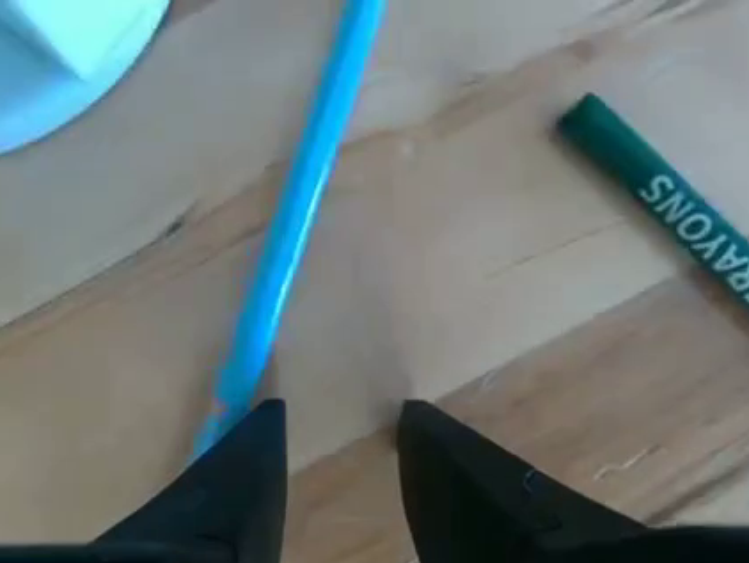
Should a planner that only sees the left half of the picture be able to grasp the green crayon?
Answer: no
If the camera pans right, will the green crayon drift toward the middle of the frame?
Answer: yes
